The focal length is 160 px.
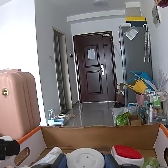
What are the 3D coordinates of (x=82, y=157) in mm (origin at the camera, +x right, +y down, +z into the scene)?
(-1, 64, 130)

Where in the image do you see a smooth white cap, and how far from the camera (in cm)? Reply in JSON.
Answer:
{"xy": [85, 163], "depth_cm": 12.2}

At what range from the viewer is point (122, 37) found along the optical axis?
2.859 m

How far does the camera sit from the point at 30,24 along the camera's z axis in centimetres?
272.2

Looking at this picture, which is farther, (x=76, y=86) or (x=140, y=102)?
(x=76, y=86)

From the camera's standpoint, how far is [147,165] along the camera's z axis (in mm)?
247

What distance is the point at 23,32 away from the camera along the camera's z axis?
2.762 meters

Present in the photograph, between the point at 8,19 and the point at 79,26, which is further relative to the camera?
the point at 79,26

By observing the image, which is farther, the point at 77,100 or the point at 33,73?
the point at 77,100

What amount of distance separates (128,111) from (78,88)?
2.556 metres

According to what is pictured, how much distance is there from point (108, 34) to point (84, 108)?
2.298 m

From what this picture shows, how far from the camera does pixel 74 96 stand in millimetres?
4649

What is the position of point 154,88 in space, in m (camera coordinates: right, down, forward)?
(0.975, 0.024, 2.077)

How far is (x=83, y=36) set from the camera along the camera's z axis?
4.767m

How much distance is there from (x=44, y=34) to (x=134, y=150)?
3.168 m

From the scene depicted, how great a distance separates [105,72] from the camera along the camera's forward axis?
15.522 feet

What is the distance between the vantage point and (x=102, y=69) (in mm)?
4748

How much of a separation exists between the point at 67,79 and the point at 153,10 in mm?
2783
